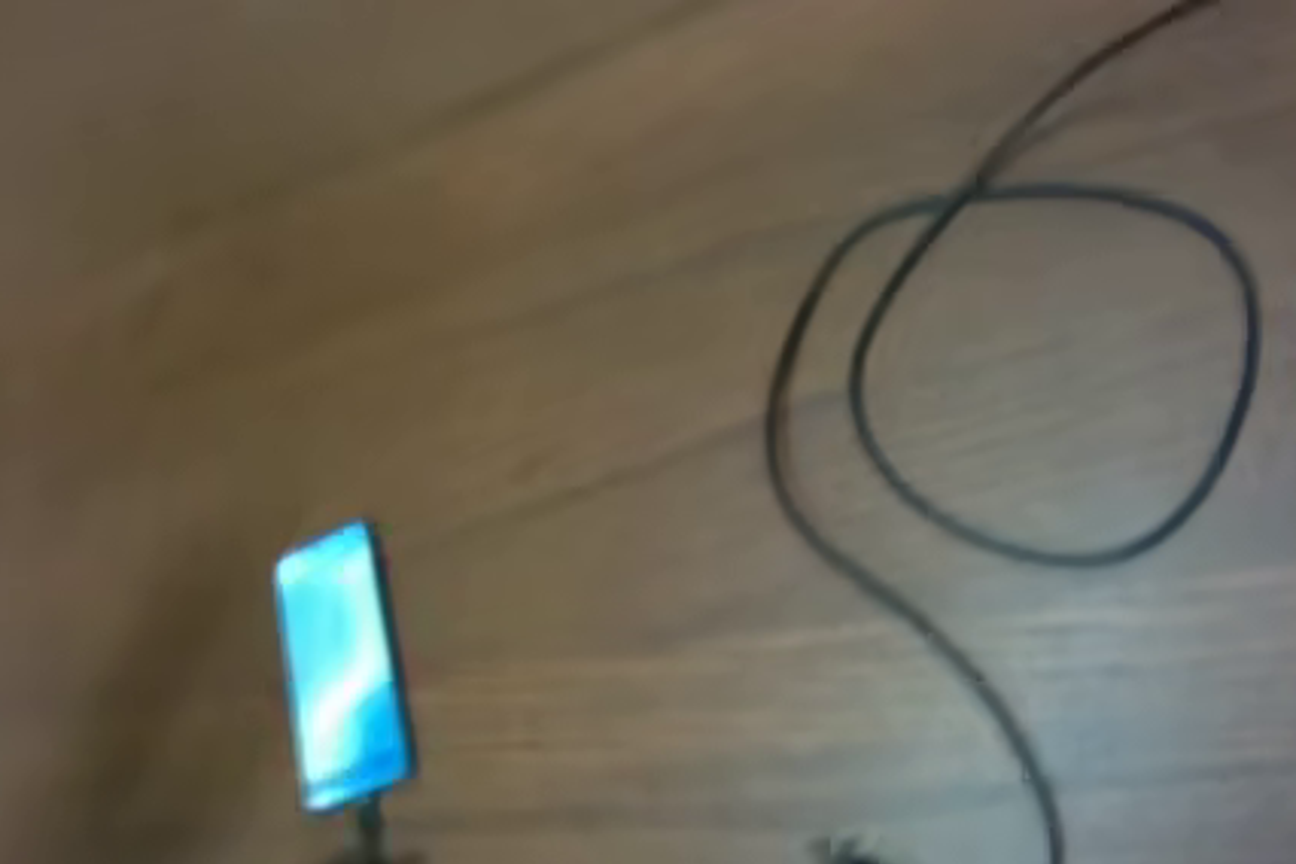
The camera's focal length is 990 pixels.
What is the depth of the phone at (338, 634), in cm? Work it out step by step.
Physical size ~ 15.9 cm
Edges: (325, 535), (360, 798)
Apparent size = sqrt((360 - 325)**2 + (798 - 535)**2) = 265 px
Depth = focal length * physical size / apparent size = 990 * 15.9 / 265 = 59.4 cm
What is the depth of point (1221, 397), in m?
0.41
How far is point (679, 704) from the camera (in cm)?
48.3
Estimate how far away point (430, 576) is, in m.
0.57
